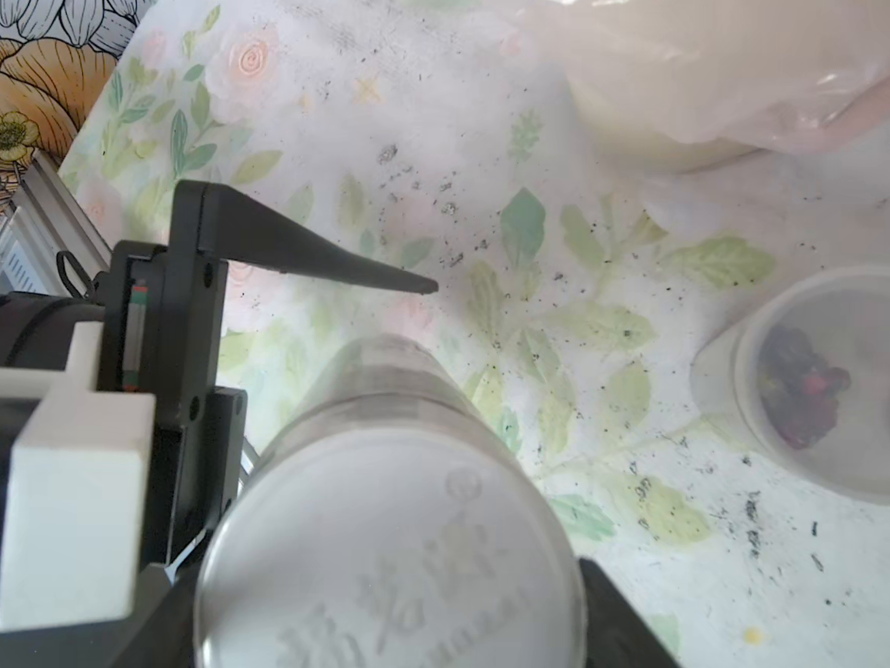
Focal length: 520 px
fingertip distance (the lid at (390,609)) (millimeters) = 13
